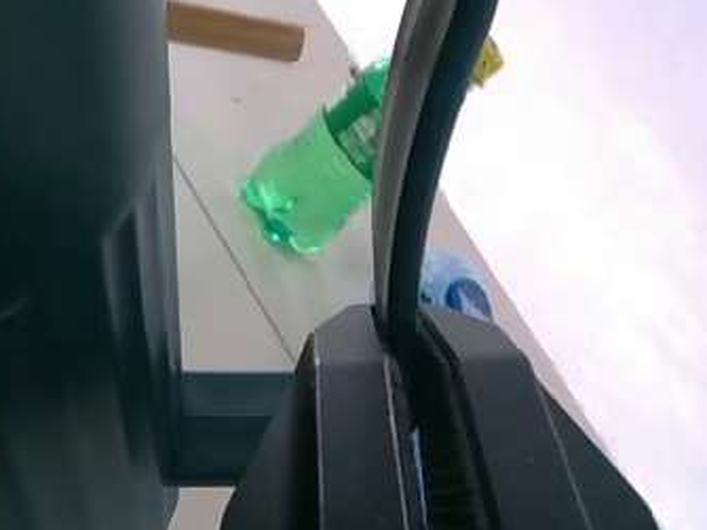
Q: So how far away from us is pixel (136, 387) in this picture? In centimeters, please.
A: 8.9 centimeters
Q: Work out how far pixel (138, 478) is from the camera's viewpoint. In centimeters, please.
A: 9.6 centimeters
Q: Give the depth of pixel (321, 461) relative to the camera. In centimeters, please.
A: 6.6 centimeters
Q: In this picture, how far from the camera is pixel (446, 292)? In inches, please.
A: 17.9 inches
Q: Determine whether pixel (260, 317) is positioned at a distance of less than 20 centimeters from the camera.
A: no
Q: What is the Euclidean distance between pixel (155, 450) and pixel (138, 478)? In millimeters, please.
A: 8 millimeters
